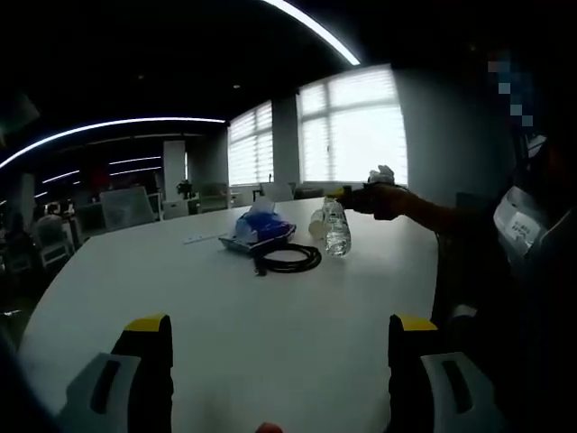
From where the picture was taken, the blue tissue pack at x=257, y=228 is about forty-four centimetres away.
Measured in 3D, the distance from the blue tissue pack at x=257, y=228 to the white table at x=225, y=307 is twenty-four centimetres.
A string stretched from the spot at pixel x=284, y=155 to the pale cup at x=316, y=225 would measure three hundred twenty-two centimetres.
